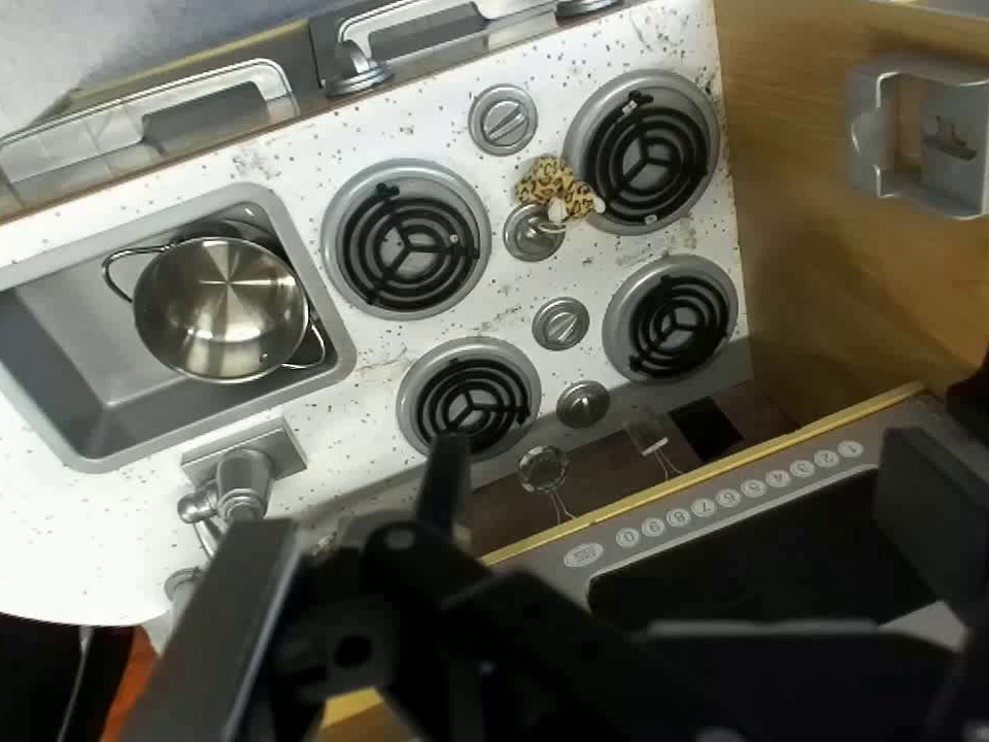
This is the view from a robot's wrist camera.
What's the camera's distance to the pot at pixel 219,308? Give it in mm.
596 millimetres.
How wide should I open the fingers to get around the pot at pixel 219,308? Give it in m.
0.127 metres.
